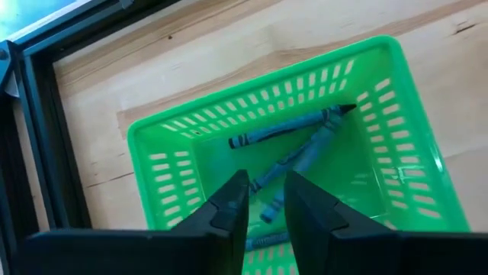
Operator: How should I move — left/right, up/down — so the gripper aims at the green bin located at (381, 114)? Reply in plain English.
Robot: The move is 7.0 cm to the right and 2.0 cm up.
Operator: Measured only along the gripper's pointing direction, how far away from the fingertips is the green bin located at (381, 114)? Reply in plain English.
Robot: Approximately 4.4 cm.
